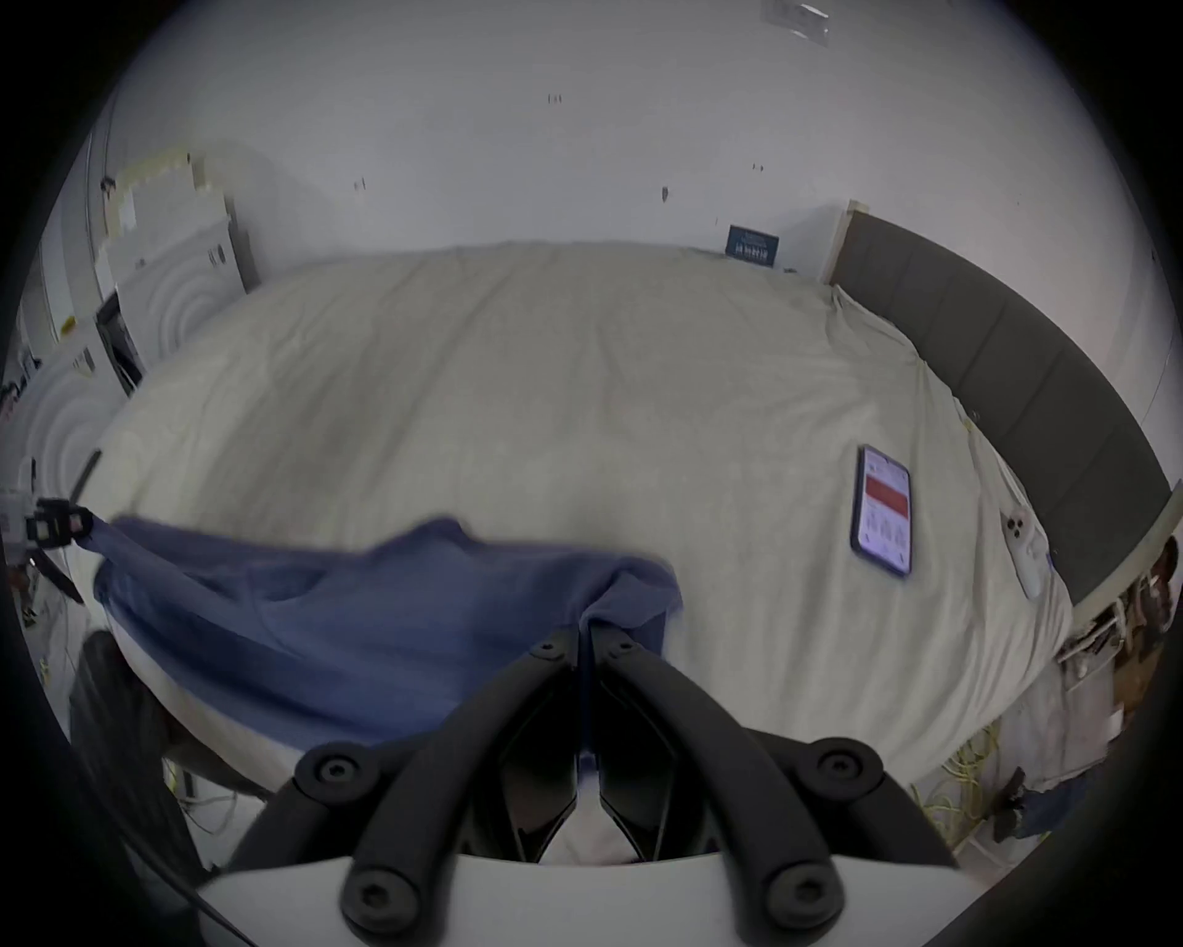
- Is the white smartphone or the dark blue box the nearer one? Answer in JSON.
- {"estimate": "white smartphone"}
